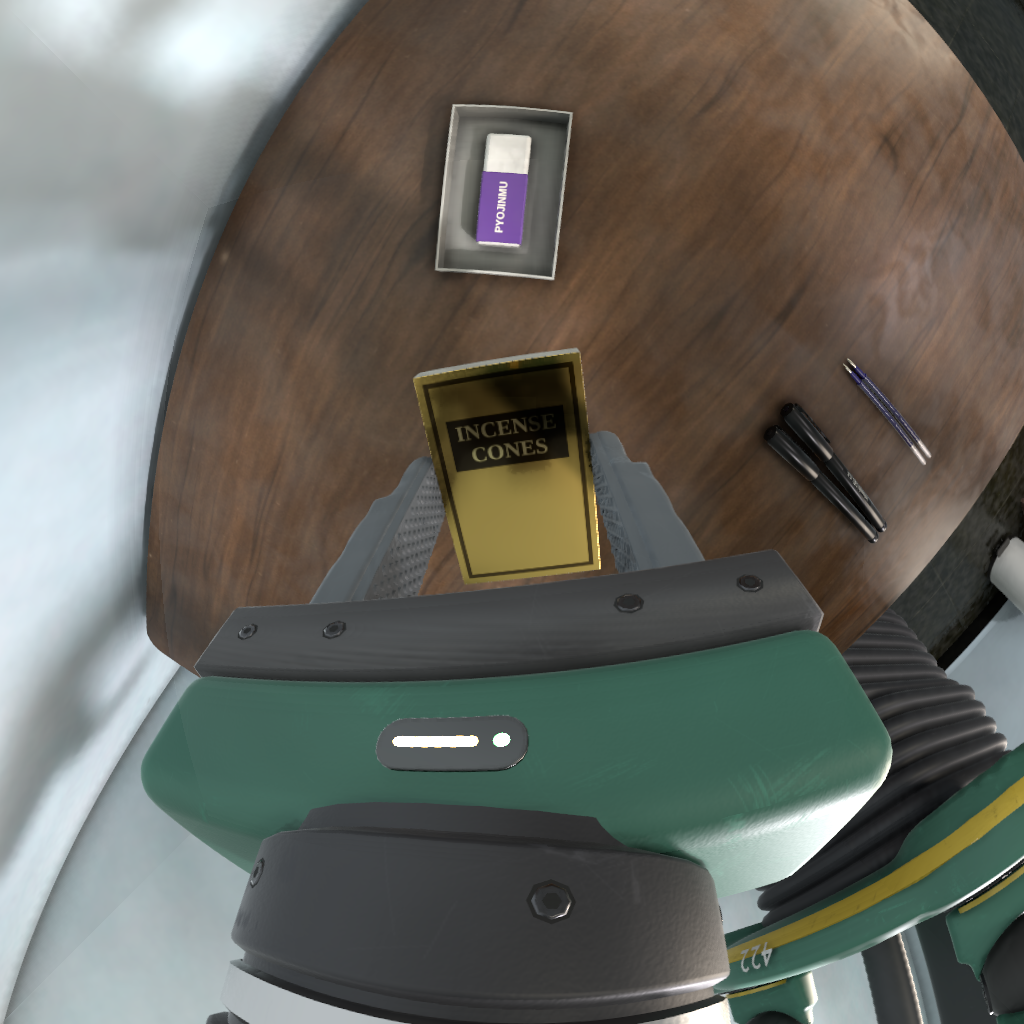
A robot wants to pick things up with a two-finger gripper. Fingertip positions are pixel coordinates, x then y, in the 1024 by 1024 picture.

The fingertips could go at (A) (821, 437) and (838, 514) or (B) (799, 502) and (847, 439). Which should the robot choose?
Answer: B

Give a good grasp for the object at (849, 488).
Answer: [[813, 506], [853, 455]]

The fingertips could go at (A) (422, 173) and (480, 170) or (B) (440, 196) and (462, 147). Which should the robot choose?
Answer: A

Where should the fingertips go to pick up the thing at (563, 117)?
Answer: [[425, 188], [472, 189]]

